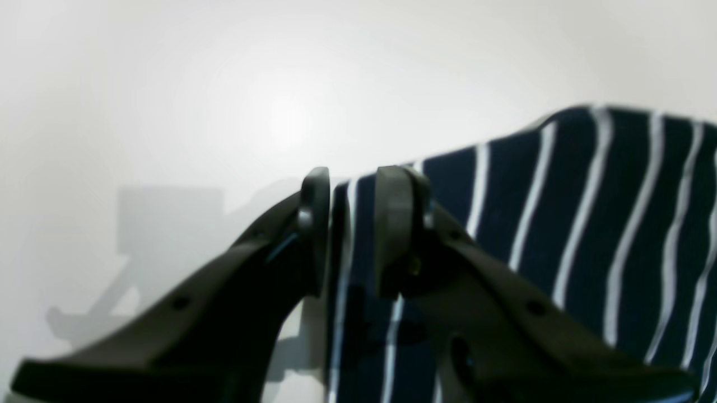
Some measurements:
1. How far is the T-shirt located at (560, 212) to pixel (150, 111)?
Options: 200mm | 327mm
200mm
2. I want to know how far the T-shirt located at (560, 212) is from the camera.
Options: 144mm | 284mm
144mm
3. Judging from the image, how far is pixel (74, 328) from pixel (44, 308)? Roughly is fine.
18mm
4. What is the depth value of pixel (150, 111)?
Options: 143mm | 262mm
143mm
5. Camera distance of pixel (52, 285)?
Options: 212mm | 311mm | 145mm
145mm
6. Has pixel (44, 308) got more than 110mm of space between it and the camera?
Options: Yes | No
Yes
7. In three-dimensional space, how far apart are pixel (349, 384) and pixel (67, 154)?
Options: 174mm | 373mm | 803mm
174mm
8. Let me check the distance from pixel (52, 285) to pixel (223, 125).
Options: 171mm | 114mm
114mm
